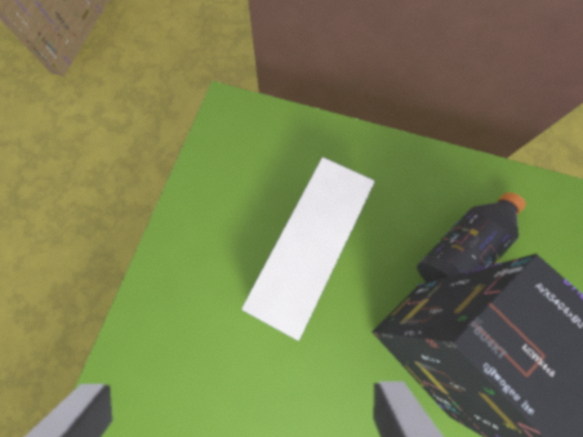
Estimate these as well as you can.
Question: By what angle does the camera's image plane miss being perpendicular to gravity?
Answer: 17 deg

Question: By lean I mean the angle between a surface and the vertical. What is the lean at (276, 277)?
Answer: 90 deg

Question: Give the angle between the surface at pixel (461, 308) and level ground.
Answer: 90 deg

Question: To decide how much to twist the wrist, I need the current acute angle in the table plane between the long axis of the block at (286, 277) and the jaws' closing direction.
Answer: 62 deg

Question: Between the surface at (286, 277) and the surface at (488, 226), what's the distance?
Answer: 262 mm

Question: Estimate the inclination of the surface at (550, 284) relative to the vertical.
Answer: 90 deg

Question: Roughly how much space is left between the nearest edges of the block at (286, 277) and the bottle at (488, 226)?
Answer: 100 mm

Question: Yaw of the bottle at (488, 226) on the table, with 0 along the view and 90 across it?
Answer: 42 deg

